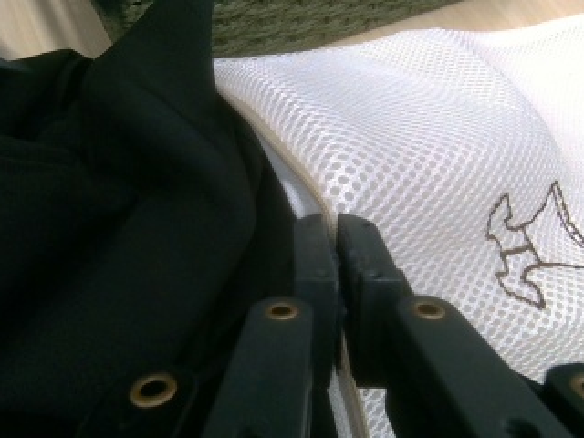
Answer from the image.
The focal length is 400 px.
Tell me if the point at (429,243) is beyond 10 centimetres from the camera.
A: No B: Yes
B
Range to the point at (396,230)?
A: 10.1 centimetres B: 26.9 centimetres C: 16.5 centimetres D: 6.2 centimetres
C
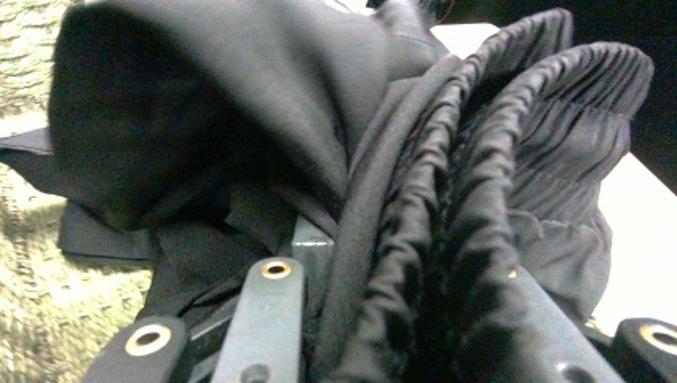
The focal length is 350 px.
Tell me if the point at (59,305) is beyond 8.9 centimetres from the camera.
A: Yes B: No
A
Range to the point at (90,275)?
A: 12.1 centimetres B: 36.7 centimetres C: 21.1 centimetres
C
